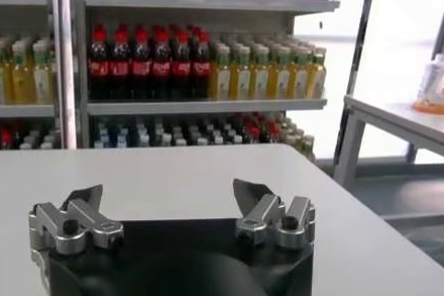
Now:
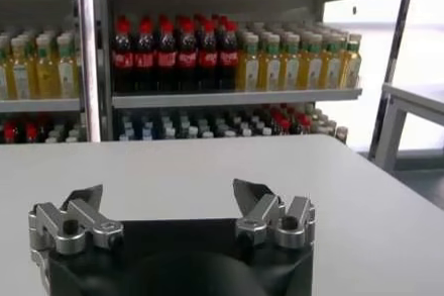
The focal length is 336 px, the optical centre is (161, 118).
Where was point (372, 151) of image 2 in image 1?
[336, 158]
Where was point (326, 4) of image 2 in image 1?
[295, 18]
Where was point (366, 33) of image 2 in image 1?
[330, 46]
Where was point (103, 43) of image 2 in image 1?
[79, 51]
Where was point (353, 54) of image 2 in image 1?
[319, 66]
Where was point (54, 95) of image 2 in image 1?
[30, 101]
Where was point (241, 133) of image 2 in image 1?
[213, 141]
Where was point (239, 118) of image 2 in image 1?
[212, 126]
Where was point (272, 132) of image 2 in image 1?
[243, 140]
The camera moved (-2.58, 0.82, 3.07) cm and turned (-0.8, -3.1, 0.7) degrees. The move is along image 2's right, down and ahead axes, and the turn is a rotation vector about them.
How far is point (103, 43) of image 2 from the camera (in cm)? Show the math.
Match in image 1: (79, 51)
Lens distortion: small
Corrected for the turn = (79, 51) rotated by (0.8, 3.1, -0.7) degrees = (97, 48)
Disparity in x = 97 - 103 = -6 px, too small to triangulate
Depth by eye ≈ 105.3 cm
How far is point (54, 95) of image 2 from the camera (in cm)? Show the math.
Match in image 1: (30, 101)
Lens distortion: small
Corrected for the turn = (30, 101) rotated by (0.8, 3.1, -0.7) degrees = (50, 98)
Disparity in x = 50 - 54 = -4 px, too small to triangulate
Depth by eye ≈ 111.3 cm
